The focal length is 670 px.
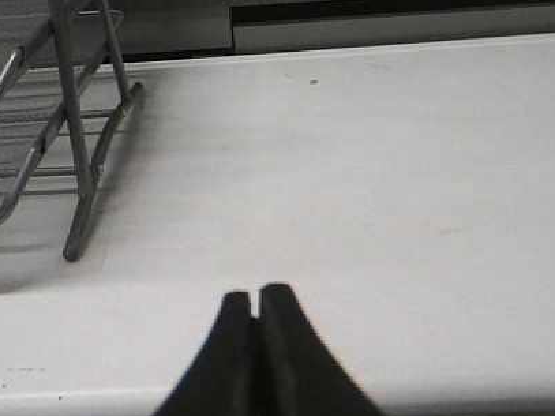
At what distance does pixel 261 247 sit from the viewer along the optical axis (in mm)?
442

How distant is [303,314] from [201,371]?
2.4cm

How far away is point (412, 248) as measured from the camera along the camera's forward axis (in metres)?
0.433

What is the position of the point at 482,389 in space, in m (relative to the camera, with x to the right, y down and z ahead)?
(0.100, 0.088, 0.344)

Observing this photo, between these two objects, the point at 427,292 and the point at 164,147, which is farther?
the point at 164,147

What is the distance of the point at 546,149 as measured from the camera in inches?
20.92

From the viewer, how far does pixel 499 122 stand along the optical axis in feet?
1.880

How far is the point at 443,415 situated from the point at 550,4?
1.778 feet

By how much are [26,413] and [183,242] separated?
0.147 m

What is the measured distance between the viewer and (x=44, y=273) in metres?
0.427

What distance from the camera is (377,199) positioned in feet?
1.579

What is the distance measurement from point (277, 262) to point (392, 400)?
0.118m

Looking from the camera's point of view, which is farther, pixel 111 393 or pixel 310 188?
pixel 310 188

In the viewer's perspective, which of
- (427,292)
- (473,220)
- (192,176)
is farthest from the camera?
(192,176)

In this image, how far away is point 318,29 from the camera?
0.733 meters

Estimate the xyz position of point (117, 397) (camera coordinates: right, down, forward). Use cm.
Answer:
(-8.1, 9.5, 34.6)

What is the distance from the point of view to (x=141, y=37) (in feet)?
2.380

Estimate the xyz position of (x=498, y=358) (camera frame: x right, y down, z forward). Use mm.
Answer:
(112, 76, 356)

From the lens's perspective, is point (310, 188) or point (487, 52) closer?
point (310, 188)

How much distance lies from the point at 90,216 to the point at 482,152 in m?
0.303

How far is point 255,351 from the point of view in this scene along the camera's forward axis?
9.2cm

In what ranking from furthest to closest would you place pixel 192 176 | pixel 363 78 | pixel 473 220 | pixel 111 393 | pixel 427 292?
pixel 363 78, pixel 192 176, pixel 473 220, pixel 427 292, pixel 111 393

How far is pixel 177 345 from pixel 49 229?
0.154 meters
